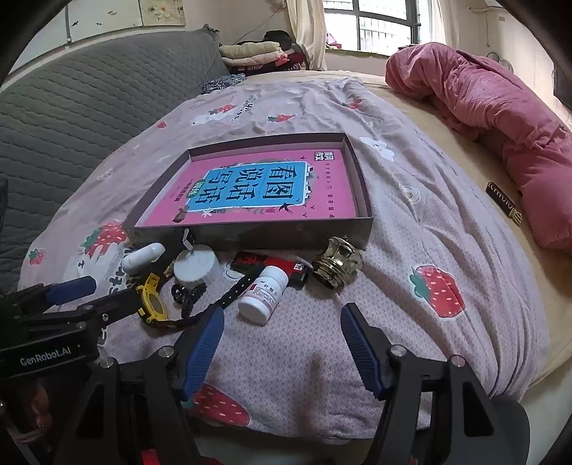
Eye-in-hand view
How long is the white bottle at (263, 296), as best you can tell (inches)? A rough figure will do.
About 2 inches.

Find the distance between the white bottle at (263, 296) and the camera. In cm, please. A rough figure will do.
About 17 centimeters.

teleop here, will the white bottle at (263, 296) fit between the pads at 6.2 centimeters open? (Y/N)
Y.

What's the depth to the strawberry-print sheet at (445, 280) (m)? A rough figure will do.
About 0.18 meters.

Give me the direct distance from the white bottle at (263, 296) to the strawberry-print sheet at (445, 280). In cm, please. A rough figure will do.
About 18 centimeters.

